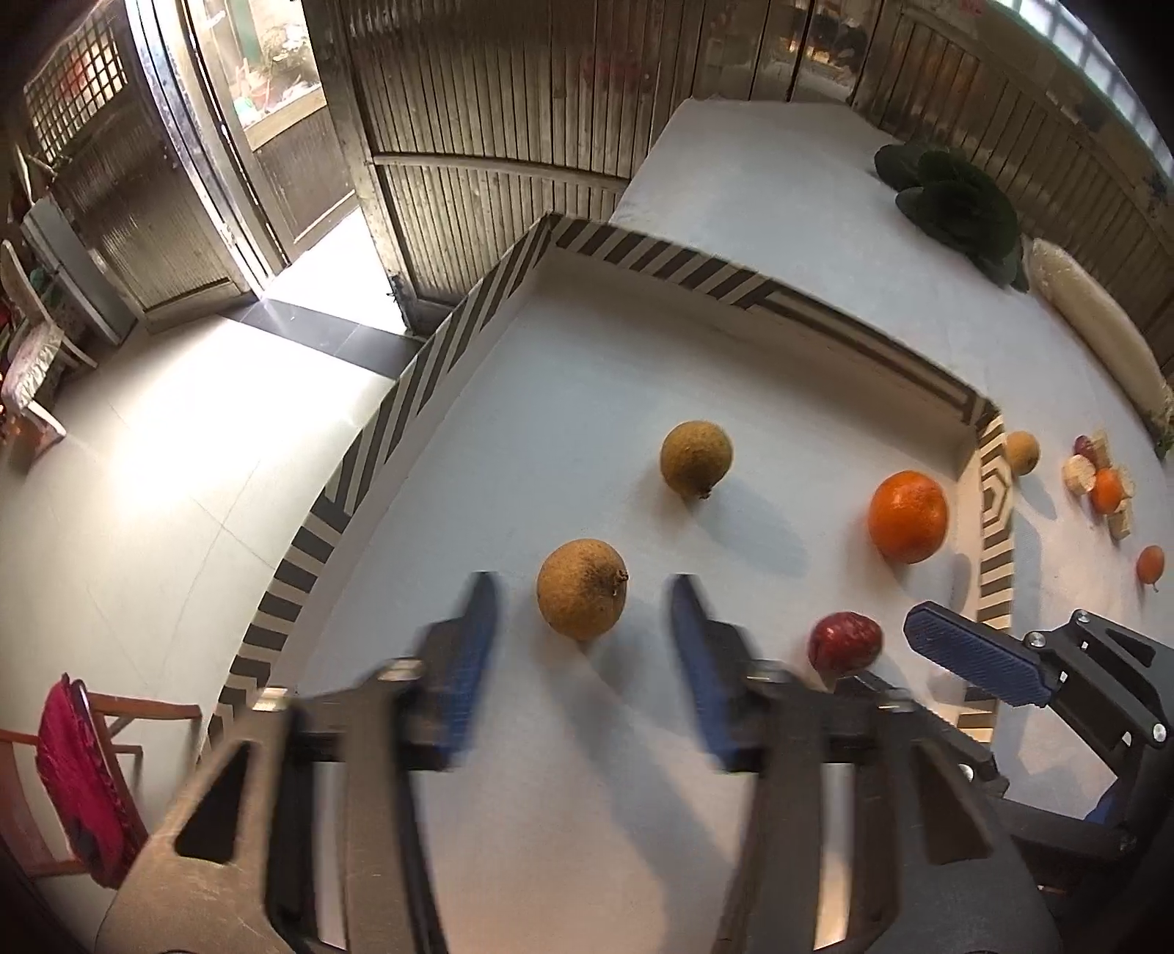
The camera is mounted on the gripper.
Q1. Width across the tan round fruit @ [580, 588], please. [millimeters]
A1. 25 mm.

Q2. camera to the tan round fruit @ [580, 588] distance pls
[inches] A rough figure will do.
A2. 5 in.

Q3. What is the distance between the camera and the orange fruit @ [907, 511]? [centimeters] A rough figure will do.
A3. 13 cm.

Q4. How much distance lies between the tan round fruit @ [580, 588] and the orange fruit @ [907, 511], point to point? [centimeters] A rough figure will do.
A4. 11 cm.

